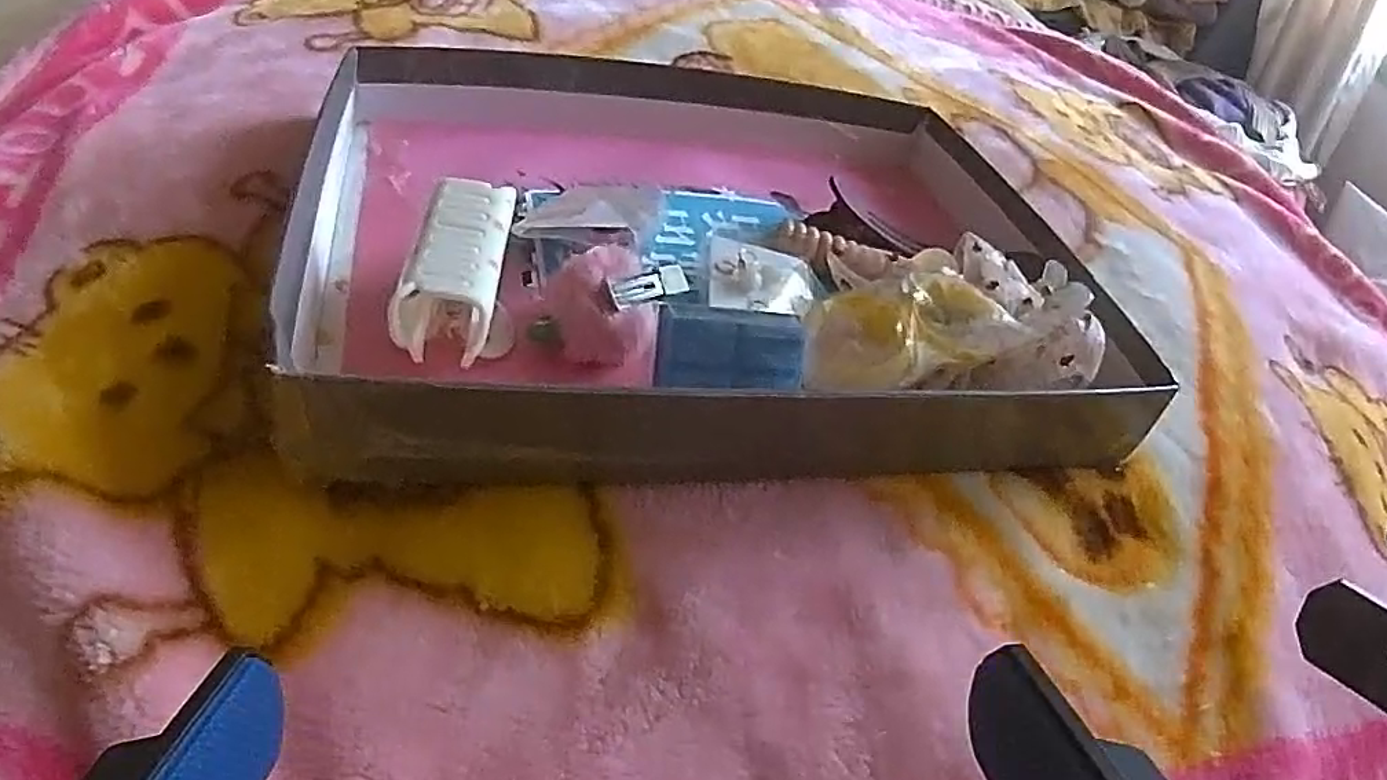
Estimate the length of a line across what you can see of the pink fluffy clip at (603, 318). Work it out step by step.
True span ~ 3.7 cm
Edges: (584, 250), (617, 365)
Span in pixels = sqrt((617 - 584)**2 + (365 - 250)**2) = 120 px
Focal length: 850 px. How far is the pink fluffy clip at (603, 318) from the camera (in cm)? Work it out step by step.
Depth = focal length * true span / span in pixels = 850 * 3.7 / 120 = 26.2 cm
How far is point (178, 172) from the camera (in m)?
0.312
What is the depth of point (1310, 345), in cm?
41.9
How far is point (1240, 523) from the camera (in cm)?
27.8
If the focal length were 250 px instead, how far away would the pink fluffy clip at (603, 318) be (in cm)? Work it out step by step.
Depth = focal length * true span / span in pixels = 250 * 3.7 / 120 = 7.7 cm
